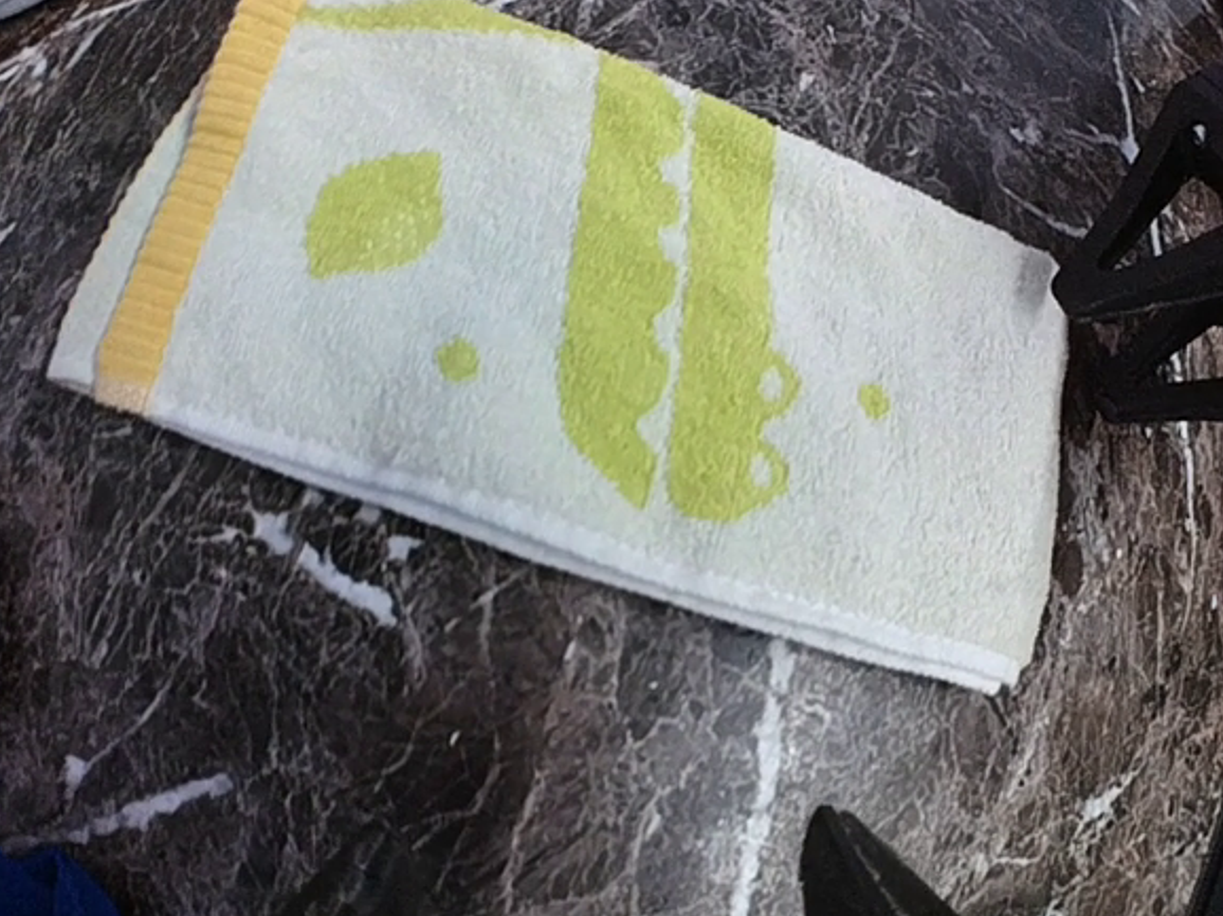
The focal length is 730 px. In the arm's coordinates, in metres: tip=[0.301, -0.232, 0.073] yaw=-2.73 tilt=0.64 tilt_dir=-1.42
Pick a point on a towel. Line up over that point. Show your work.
Towel: pixel (439, 263)
Spot straight below the gripper: (558, 771)
Error right in the picture ≈ -0.028 m
Error up in the picture ≈ 0.109 m
Picture right, in the arm's axes = (cos(yaw), sin(yaw)) = (cos(-2.73), sin(-2.73)) = (-0.916, -0.400)
Picture up, in the arm's axes = (-sin(yaw), cos(yaw)) = (0.400, -0.916)
Move = error right × picture right + error up × picture up = -0.028 × (-0.916, -0.400) + 0.109 × (0.400, -0.916) = (0.069, -0.089) m
New position = tip + move = (0.301, -0.232) + (0.069, -0.089) = (0.370, -0.321) m
Distance to move = √(0.069² + (-0.089)²) = 0.113 m
Lined up already (within 0.02 m)? 0.113 ≥ 0.02, so no
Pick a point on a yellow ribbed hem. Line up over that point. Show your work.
Yellow ribbed hem: pixel (134, 343)
Spot straight below the gripper: (558, 771)
Error right in the picture ≈ -0.093 m
Error up in the picture ≈ 0.089 m
Picture right, in the arm's axes = (cos(yaw), sin(yaw)) = (cos(-2.73), sin(-2.73)) = (-0.916, -0.400)
Picture up, in the arm's axes = (-sin(yaw), cos(yaw)) = (0.400, -0.916)
Move = error right × picture right + error up × picture up = -0.093 × (-0.916, -0.400) + 0.089 × (0.400, -0.916) = (0.121, -0.044) m
New position = tip + move = (0.301, -0.232) + (0.121, -0.044) = (0.422, -0.276) m
Distance to move = √(0.121² + (-0.044)²) = 0.129 m
Lined up already (within 0.02 m)? 0.129 ≥ 0.02, so no
